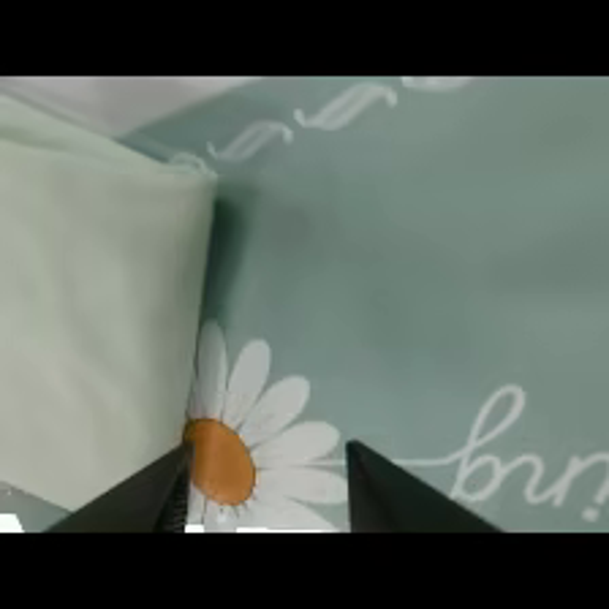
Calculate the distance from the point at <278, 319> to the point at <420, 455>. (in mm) approx 67 millimetres
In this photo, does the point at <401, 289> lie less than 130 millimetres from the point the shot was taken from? No
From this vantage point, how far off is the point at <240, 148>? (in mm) 212 millimetres.
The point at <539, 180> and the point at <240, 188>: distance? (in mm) 97 millimetres
